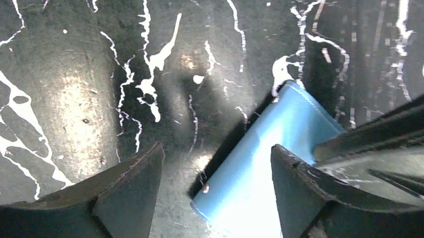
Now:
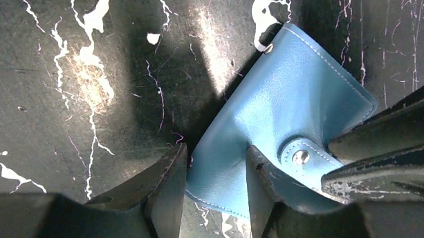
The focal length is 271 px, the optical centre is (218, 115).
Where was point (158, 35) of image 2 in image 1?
[202, 77]
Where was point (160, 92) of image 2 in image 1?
[195, 122]
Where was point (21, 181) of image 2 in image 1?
[67, 184]
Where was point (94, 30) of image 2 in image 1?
[156, 67]
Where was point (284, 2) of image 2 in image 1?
[297, 64]
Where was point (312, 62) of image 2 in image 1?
[315, 111]
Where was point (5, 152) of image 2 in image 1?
[62, 156]
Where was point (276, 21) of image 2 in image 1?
[291, 78]
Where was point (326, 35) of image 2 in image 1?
[325, 92]
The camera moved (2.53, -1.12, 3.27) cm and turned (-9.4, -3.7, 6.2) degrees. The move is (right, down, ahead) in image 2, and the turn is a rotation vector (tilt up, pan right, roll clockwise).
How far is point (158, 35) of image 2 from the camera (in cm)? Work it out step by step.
Same point in image 1: (202, 77)
Lens distortion: small
Corrected for the turn = (202, 77) rotated by (9.4, 3.7, -6.2) degrees = (213, 31)
Disparity in x = 213 - 158 = 55 px
Pixels from centre = 213 - 218 = -5 px
Depth = (focal length × move right - pixels from centre × move ahead) / disparity = (271 × 2.53 - (-5) × 3.27) / 55 = (685.63 - (-16.35)) / 55 = 701.98 / 55 = 12.8 cm
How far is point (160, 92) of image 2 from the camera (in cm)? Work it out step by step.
Same point in image 1: (195, 122)
Lens distortion: small
Corrected for the turn = (195, 122) rotated by (9.4, 3.7, -6.2) degrees = (211, 79)
Disparity in x = 211 - 160 = 51 px
Pixels from centre = 211 - 218 = -7 px
Depth = (focal length × move right - pixels from centre × move ahead) / disparity = (271 × 2.53 - (-7) × 3.27) / 51 = (685.63 - (-22.89)) / 51 = 708.52 / 51 = 13.9 cm
